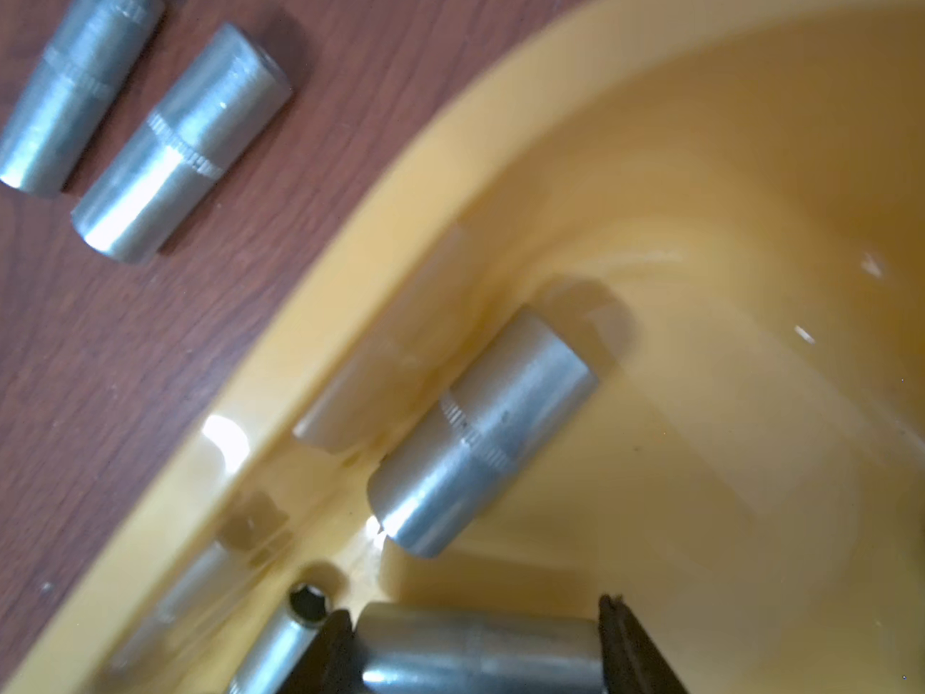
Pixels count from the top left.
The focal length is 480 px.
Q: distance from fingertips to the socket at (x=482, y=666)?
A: 0.01 m.
